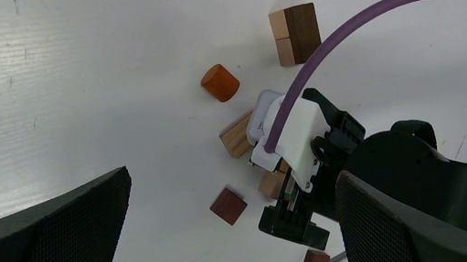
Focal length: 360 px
Query: Reading the image line by line, starting at the top like a page of text, which of the small reddish-brown cube @ 228,206 or the orange cylinder @ 218,81 comes earlier?
Result: the orange cylinder
Query: If the gripper ignored the item closer to the image's top edge, which of the small reddish-brown cube @ 228,206 or the orange cylinder @ 218,81 would it pick?
Result: the small reddish-brown cube
